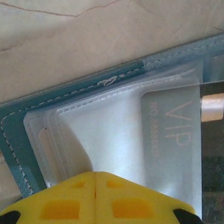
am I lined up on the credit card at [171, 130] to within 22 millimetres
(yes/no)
no

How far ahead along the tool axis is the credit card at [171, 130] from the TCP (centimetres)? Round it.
1

